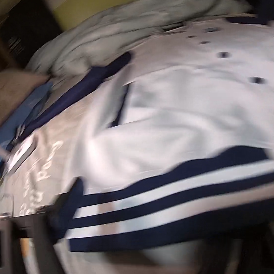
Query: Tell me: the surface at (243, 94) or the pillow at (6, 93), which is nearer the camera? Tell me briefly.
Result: The surface at (243, 94) is nearer the lens.
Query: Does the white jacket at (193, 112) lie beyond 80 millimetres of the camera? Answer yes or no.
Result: yes
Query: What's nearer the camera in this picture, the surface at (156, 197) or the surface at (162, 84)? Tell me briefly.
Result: The surface at (156, 197) is closer.
